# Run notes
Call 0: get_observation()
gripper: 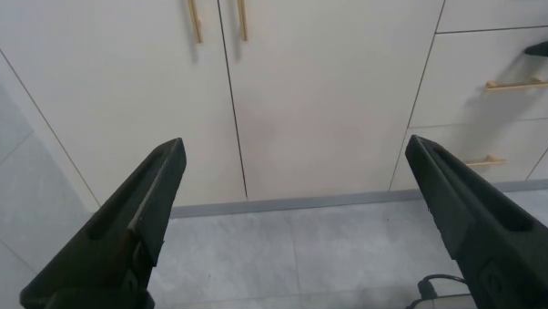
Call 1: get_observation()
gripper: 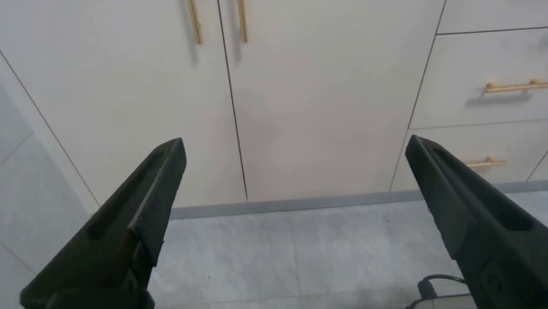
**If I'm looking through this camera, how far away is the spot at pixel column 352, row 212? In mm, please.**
939 millimetres

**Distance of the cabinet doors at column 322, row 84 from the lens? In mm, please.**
625 millimetres

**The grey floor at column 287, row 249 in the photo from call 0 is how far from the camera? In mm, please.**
864 millimetres

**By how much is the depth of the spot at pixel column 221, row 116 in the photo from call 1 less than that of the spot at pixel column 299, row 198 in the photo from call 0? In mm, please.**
211 millimetres

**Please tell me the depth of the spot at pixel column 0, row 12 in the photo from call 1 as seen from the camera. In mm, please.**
488 millimetres

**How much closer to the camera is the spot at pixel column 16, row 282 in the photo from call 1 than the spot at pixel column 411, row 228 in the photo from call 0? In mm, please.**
305 millimetres

